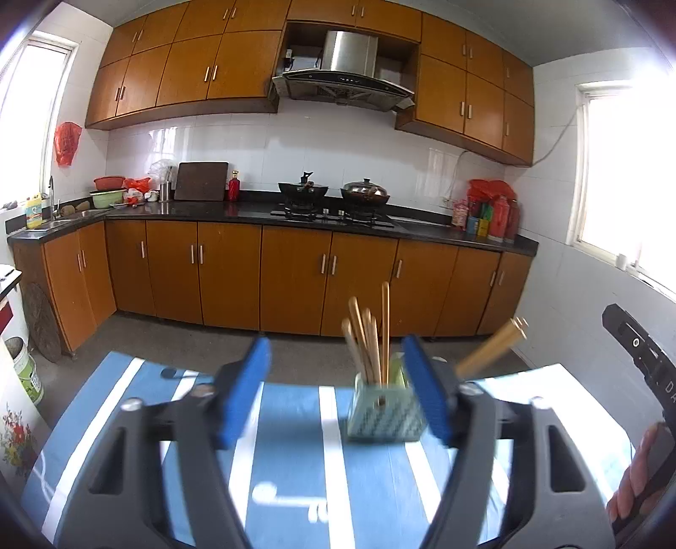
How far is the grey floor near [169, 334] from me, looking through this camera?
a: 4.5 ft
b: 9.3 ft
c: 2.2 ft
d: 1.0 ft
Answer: a
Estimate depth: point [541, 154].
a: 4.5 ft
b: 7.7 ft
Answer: a
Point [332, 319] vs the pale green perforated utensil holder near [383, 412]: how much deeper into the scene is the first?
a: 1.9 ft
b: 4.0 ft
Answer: b
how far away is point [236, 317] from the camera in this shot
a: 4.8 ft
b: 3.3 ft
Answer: a
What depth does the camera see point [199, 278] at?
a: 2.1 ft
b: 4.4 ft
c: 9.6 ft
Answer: b
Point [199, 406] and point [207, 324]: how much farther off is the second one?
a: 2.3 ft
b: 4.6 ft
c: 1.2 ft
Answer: b
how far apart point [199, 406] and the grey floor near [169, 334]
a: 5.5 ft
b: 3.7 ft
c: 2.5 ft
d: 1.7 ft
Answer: a
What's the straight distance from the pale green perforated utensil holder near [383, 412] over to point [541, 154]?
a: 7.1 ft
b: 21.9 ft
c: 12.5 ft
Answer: a
